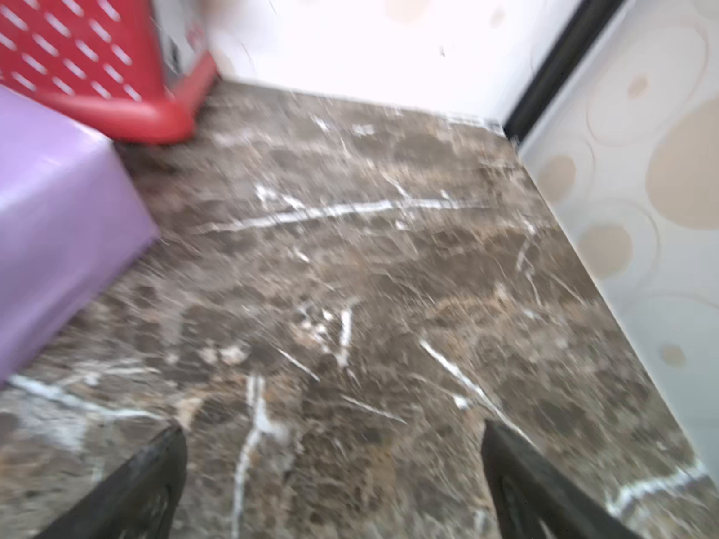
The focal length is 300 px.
How far away from the viewer does the spot at pixel [560, 272] sit? [centimeters] Use a full sentence.
Answer: In this image, the depth of the spot at pixel [560, 272] is roughly 28.9 cm.
i need the depth for the spot at pixel [473, 315]
[centimeters] Use a full sentence.
Answer: The distance between the lens and the spot at pixel [473, 315] is 23.8 cm.
is the spot at pixel [141, 185] nearer to camera compared to the spot at pixel [523, 477]
Answer: no
